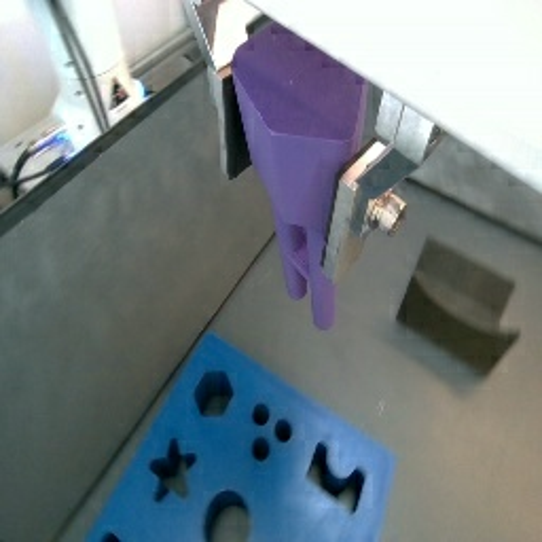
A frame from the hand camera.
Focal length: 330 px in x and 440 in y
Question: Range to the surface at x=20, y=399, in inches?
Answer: around 12.9 in

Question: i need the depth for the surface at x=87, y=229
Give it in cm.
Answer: around 37.4 cm

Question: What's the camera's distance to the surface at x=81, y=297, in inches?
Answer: around 14.4 in

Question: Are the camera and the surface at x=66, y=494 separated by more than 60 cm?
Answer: no

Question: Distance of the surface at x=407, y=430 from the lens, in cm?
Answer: around 38.5 cm

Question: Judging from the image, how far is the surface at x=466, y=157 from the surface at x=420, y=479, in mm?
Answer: around 405 mm

